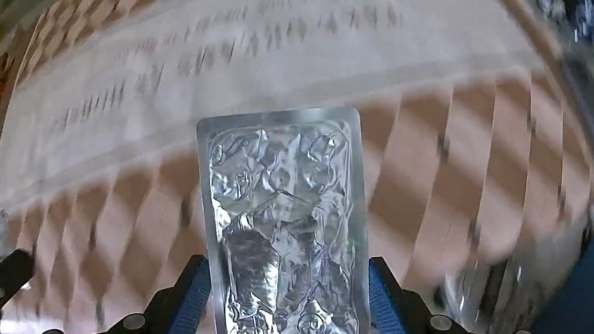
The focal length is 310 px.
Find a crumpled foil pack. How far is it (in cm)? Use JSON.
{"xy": [286, 243], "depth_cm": 11.9}
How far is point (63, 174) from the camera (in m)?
0.31
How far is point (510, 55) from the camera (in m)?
0.27
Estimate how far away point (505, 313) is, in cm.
44.0
